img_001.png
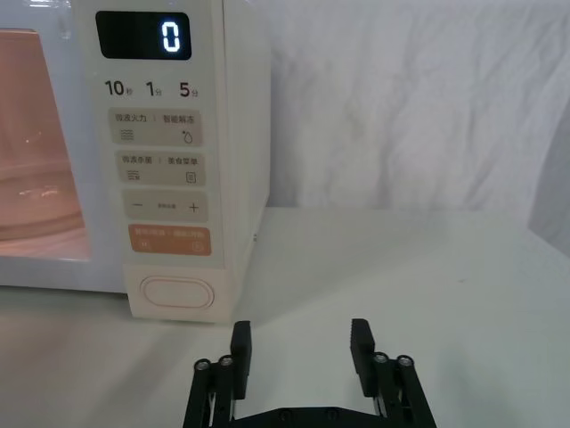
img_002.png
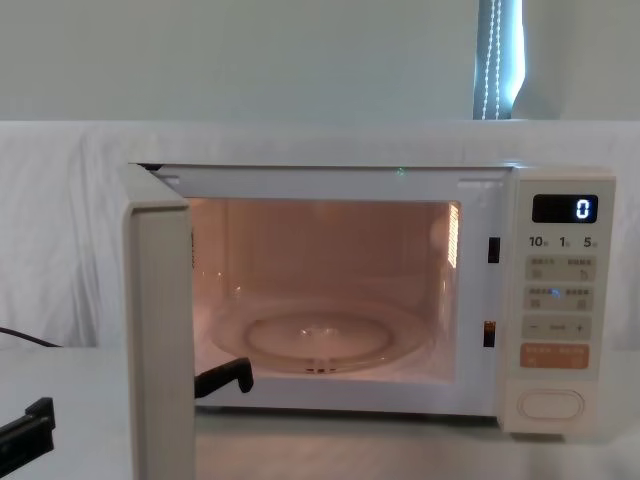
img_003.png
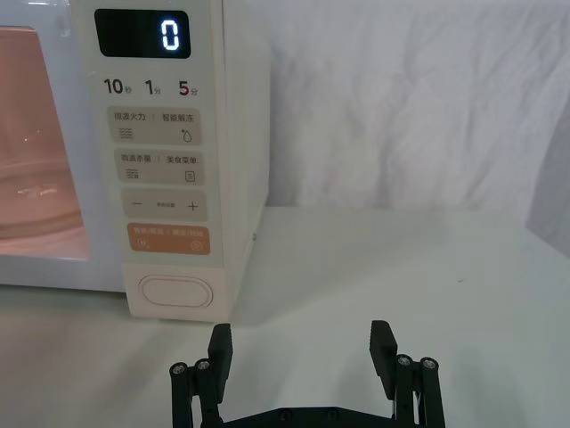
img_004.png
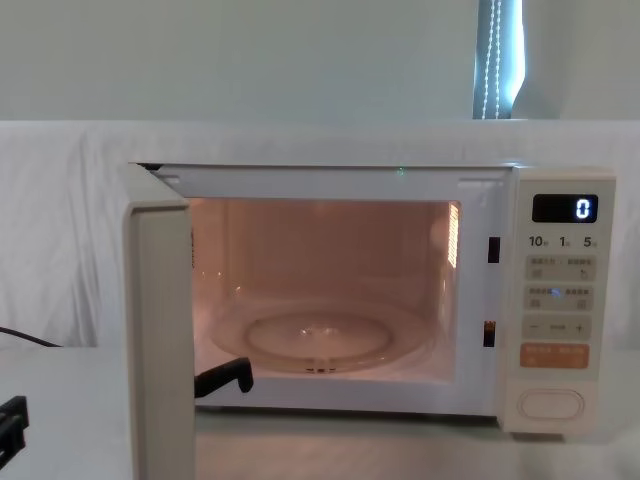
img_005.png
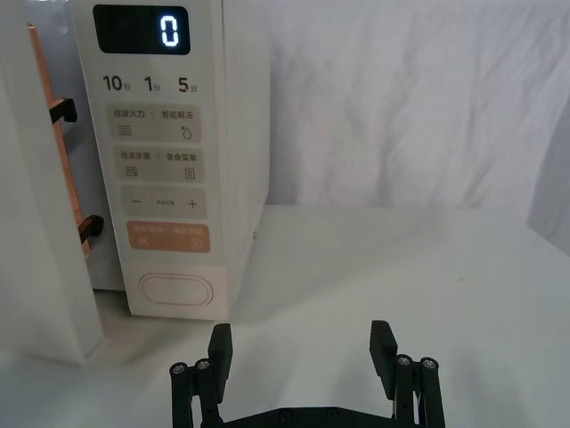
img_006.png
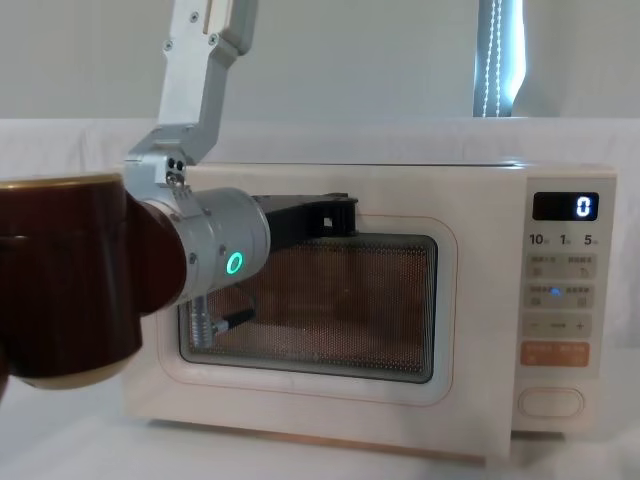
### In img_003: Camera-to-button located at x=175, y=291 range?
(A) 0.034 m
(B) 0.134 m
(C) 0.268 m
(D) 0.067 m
(C)

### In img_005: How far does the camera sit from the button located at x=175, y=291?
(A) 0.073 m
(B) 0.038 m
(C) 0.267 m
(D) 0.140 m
(C)

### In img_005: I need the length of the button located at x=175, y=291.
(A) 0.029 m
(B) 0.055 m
(B)

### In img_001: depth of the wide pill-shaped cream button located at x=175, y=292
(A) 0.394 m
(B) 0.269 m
(B)

